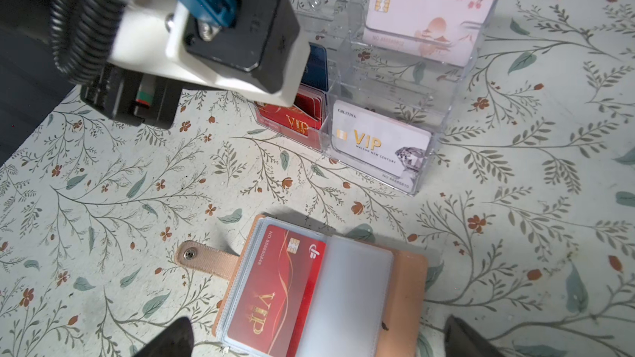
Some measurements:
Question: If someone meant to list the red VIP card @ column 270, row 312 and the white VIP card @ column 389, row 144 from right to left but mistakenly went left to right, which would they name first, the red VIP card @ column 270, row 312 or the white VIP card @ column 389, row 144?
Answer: the red VIP card

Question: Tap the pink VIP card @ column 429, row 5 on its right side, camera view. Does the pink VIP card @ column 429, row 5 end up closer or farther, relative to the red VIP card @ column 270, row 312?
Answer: closer

